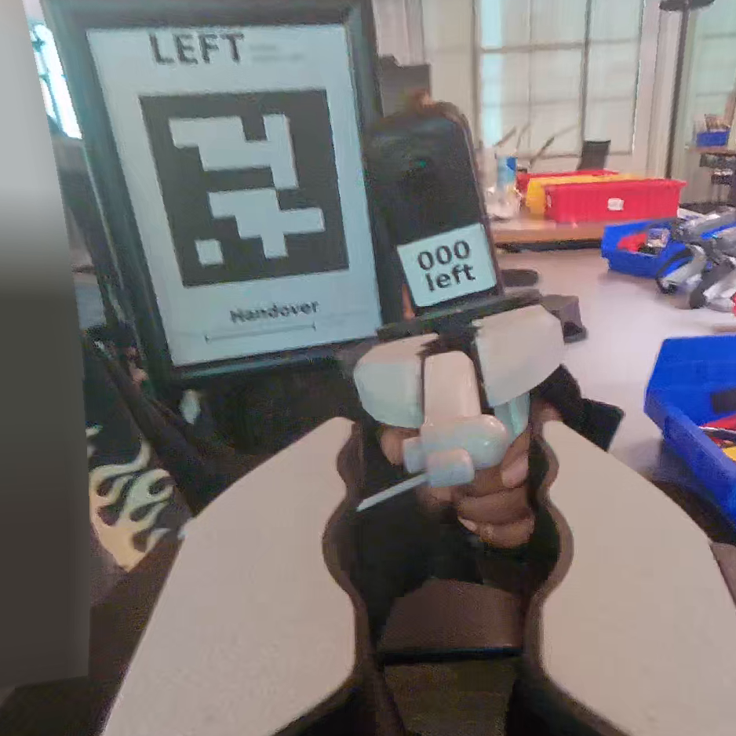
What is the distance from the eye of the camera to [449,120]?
272mm

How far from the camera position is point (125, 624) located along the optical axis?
7.9 cm

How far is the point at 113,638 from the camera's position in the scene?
0.255 feet

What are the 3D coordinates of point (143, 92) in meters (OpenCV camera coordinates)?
(-0.170, -0.211, 0.574)

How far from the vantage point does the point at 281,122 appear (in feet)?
1.958

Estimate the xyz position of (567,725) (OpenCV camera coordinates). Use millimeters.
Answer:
(22, 39, 61)

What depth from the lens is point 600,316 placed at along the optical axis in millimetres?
1155

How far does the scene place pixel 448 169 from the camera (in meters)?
0.280

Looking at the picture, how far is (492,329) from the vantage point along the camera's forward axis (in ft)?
0.646

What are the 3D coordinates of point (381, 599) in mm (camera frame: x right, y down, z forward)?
(11, 152, 396)

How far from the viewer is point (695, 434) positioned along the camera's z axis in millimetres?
511

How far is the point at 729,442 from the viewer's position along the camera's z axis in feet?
1.847
